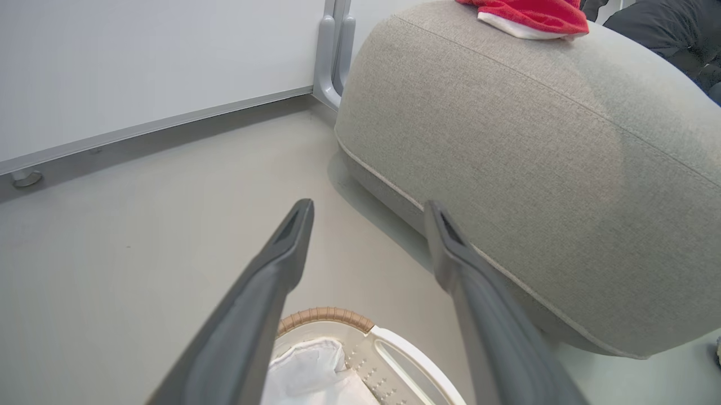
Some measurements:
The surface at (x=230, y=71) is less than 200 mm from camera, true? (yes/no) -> No
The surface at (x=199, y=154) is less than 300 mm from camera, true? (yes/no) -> No
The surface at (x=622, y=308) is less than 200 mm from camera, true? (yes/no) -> No
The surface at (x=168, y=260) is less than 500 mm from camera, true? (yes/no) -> Yes
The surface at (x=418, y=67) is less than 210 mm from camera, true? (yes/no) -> No
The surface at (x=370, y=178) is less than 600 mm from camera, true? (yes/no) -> Yes
